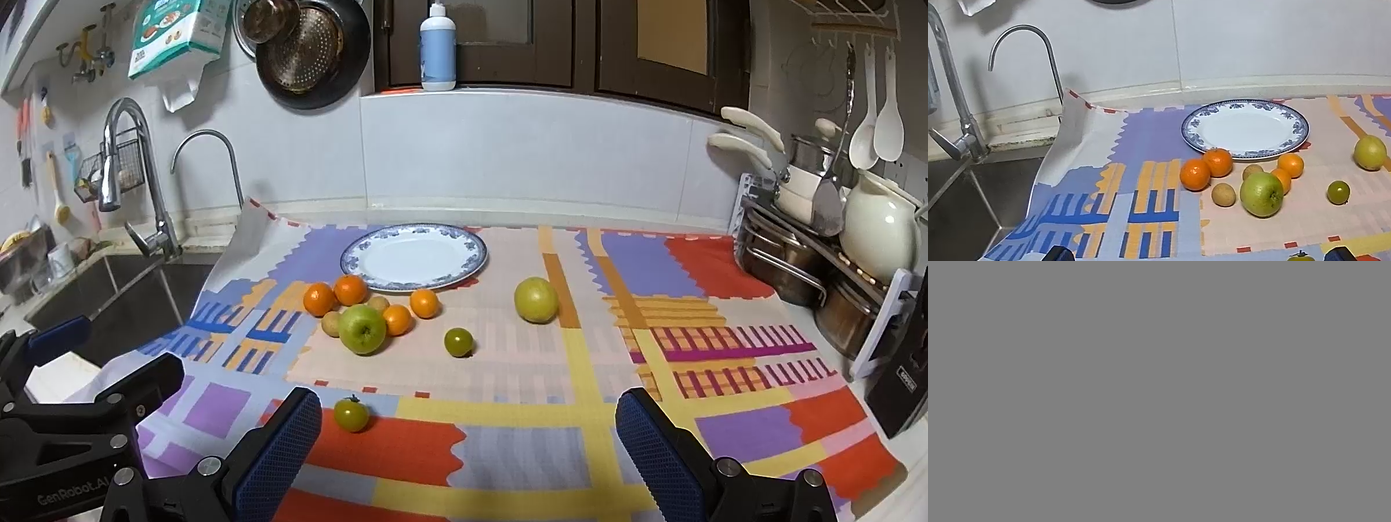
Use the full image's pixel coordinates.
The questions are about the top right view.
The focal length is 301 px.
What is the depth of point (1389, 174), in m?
0.378
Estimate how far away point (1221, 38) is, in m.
0.552
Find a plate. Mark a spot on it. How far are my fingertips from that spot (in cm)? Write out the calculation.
Where the fingertips would meet: at (1198, 241), depth: about 13.1 cm
Plate: at (1245, 127), depth: about 52.6 cm
Forward = object depth - fingertip depth = 52.6 - 13.1 = 39.5 cm
Right of the fingertips: about 8.1 cm
Down from the fingertips: about -9.9 cm
Total distance = sqrt(forward^2 + right^2 + down^2) = sqrt(39.5^2 + 8.1^2 + (-9.9)^2) = 41.5 cm
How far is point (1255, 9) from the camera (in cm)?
51.8
